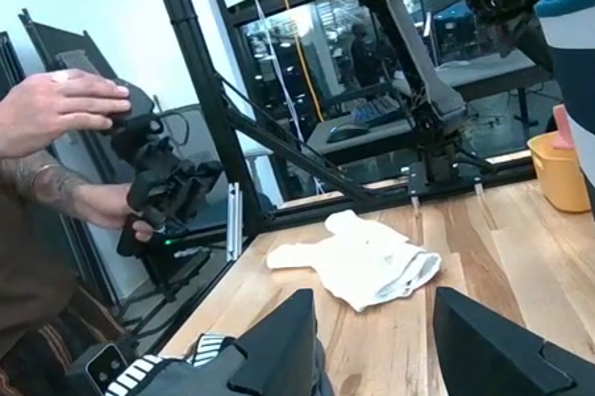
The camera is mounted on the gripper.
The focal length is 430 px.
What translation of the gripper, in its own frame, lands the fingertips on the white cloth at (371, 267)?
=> Right: 1.0 in, then down: 6.5 in, then forward: 14.5 in
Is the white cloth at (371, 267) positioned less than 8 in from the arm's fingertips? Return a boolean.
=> False
